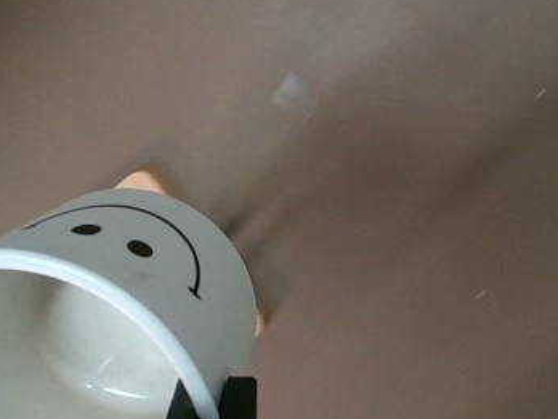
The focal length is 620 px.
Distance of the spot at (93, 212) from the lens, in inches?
Roughly 7.1 in.
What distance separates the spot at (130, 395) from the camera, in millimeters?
Its depth is about 222 mm.
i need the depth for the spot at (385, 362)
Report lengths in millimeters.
Maybe 484 mm.
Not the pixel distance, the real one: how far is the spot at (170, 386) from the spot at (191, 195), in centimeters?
Around 26.9 cm, point to point.
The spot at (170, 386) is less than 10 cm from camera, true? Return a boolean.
False
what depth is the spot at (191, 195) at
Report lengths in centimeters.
That's 48.0 cm.
